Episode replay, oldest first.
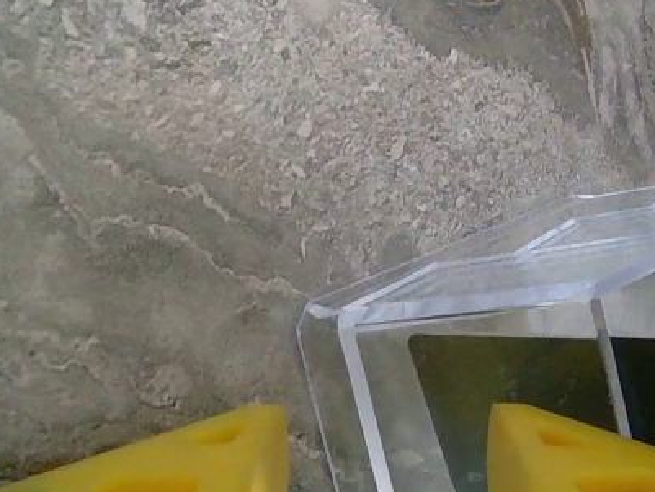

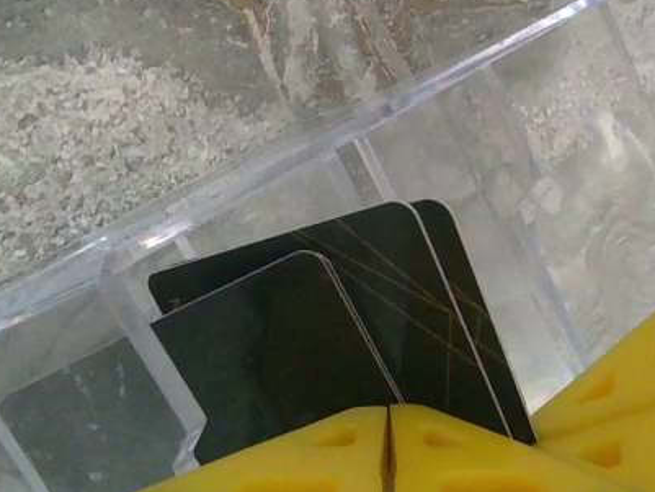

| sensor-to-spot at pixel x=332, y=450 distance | 3 inches. |
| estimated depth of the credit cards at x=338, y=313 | 4 inches. |
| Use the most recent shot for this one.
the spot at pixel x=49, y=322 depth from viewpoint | 5 inches. |
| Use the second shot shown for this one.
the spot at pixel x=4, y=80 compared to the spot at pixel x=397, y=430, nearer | The spot at pixel x=397, y=430. |
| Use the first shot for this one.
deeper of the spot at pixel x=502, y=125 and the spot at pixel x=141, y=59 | The spot at pixel x=502, y=125. |
